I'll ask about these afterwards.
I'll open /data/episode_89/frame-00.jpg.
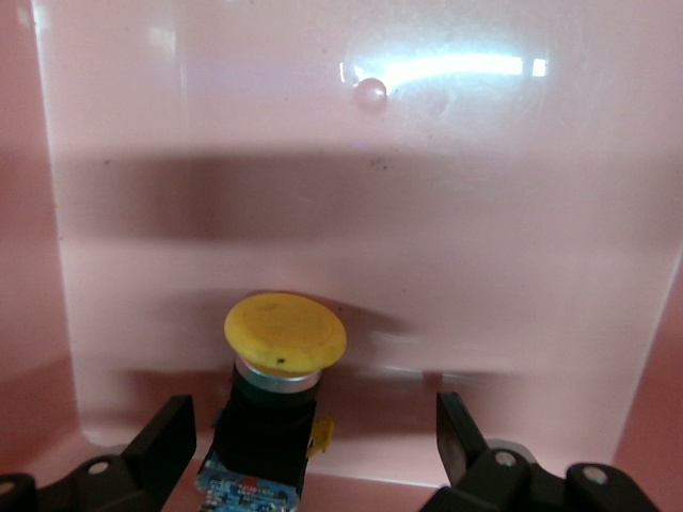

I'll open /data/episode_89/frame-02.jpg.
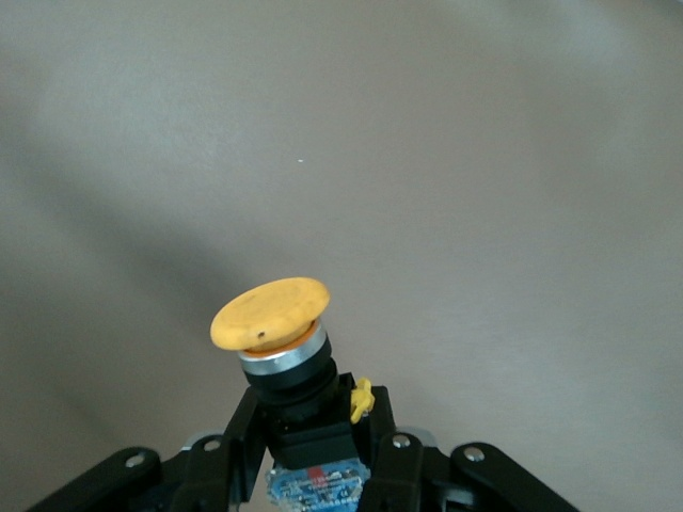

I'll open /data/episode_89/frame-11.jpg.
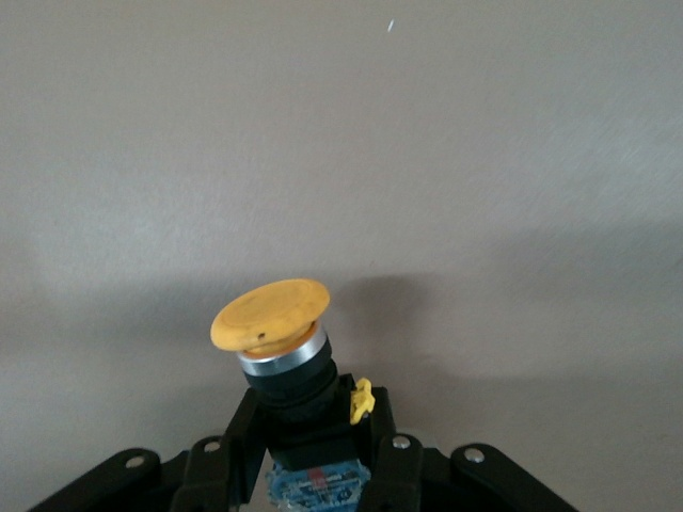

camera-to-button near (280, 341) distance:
12.7 cm
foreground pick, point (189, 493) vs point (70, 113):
point (189, 493)
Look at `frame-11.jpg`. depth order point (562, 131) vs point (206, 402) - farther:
point (206, 402)
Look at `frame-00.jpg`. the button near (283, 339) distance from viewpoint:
12.9 cm
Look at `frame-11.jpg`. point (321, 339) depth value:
13.6 cm
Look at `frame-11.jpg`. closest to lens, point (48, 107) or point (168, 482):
point (168, 482)
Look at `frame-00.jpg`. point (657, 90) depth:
12.4 cm
